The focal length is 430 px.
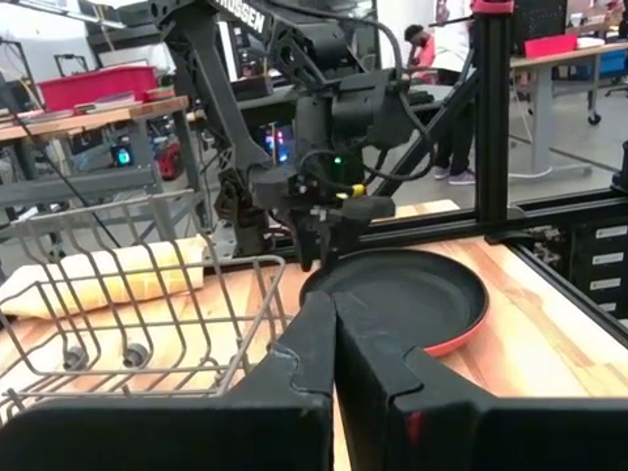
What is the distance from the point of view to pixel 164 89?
2417 millimetres

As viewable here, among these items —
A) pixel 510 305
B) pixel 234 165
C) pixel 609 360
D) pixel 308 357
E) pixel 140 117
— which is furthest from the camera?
pixel 140 117

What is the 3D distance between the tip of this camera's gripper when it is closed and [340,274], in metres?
0.466

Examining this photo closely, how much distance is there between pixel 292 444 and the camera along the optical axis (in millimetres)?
36

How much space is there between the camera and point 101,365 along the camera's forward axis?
0.472 m

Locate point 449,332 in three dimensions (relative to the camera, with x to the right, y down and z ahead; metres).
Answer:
(0.139, 0.100, 0.439)

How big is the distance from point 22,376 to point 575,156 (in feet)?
13.029

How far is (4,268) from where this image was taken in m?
2.634

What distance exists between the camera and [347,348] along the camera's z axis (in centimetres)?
8.4

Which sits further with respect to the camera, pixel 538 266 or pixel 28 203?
pixel 28 203

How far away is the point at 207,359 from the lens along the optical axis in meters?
0.453

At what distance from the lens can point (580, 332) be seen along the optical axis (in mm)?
418

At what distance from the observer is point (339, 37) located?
0.466 meters

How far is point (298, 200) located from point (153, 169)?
71.64 inches

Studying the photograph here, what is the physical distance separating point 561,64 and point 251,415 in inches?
132.31

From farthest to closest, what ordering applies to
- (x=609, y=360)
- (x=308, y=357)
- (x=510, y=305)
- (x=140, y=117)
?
(x=140, y=117), (x=510, y=305), (x=609, y=360), (x=308, y=357)

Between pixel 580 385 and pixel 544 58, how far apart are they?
293.7cm

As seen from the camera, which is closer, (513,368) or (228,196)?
(513,368)

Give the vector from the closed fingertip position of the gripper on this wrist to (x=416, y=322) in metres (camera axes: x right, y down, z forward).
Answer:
(0.106, 0.075, 0.355)

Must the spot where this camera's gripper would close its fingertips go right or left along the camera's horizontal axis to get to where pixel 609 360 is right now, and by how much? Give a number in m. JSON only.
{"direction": "right", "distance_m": 0.253}

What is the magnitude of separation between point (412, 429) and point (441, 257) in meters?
0.518

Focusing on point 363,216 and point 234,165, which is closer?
point 363,216

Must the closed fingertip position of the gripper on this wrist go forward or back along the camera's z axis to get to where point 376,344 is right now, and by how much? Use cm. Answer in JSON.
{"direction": "back", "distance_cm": 3.4}

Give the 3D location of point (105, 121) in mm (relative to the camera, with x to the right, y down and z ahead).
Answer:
(-987, -541, 1962)

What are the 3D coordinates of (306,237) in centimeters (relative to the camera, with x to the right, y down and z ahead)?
(-0.9, 0.3, 52.2)

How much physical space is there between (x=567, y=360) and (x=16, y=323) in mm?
683

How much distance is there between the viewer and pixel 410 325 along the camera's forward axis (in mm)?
462
